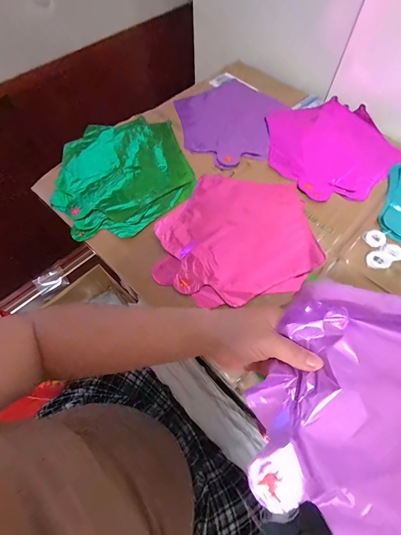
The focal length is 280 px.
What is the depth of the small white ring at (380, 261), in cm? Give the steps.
Opposite edges: (365, 260), (391, 259)
Real size ≈ 3.9 cm
Apparent size = sqrt((391 - 365)^2 + (260 - 259)^2) = 26 px
Distance from the camera = focal length * real size / apparent size = 280 * 3.9 / 26 = 42.0 cm
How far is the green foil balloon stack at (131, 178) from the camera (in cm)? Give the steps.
Opposite edges: (54, 183), (195, 182)
Real size ≈ 25.3 cm
Apparent size = sqrt((195 - 54)^2 + (183 - 182)^2) = 141 px
Distance from the camera = focal length * real size / apparent size = 280 * 25.3 / 141 = 50.2 cm
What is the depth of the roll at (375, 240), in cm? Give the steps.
Opposite edges: (362, 238), (386, 238)
Real size ≈ 3.7 cm
Apparent size = 386 - 362 = 24 px
Distance from the camera = focal length * real size / apparent size = 280 * 3.7 / 24 = 43.2 cm
